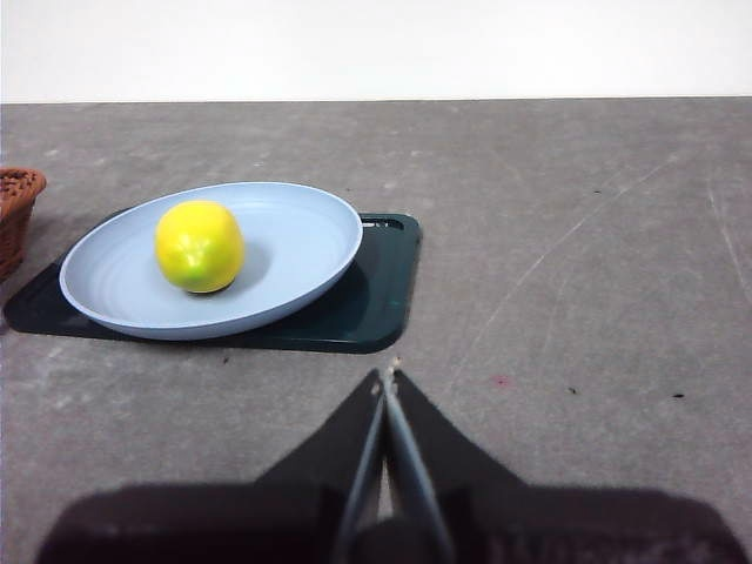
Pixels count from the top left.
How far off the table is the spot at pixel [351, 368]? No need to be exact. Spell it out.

Zero centimetres.

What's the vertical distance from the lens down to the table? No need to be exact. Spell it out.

Twenty-two centimetres.

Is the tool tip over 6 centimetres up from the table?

Yes.

